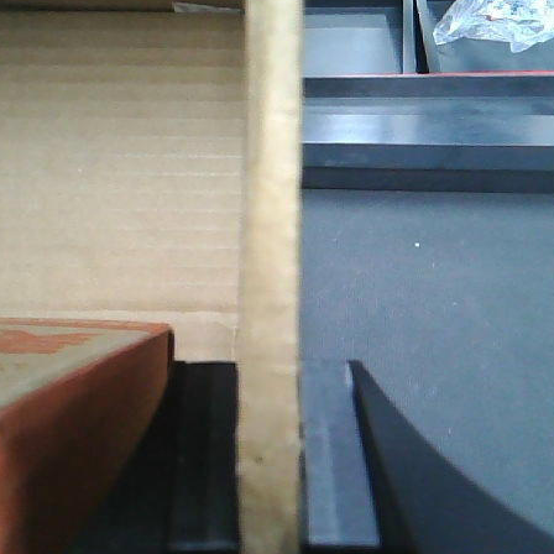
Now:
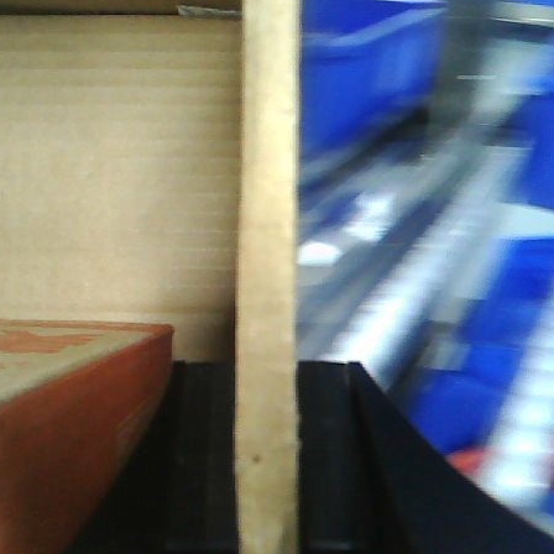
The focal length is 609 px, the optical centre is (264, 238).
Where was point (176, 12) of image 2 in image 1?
[171, 9]
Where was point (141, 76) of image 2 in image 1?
[136, 72]
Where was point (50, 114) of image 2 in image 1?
[44, 111]
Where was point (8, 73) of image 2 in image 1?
[1, 70]
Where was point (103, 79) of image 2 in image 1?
[98, 76]
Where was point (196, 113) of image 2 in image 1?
[191, 110]
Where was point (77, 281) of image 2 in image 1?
[72, 279]
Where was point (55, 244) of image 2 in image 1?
[50, 242]
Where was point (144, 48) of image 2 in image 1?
[139, 45]
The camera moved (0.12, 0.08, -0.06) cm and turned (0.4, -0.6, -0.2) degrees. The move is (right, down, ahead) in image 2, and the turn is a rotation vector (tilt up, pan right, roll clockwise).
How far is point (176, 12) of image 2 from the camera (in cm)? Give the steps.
In image 1: (171, 9)
Lens distortion: small
Corrected for the turn = (171, 9) rotated by (-0.4, 0.6, 0.2) degrees = (179, 14)
Shift in x = 179 - 176 = 3 px, too small to triangulate
Depth ≈ 26.8 cm
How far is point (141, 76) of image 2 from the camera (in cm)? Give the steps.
In image 1: (136, 72)
Lens distortion: small
Corrected for the turn = (136, 72) rotated by (-0.4, 0.6, 0.2) degrees = (143, 76)
Shift in x = 143 - 141 = 2 px, too small to triangulate
Depth ≈ 27.2 cm
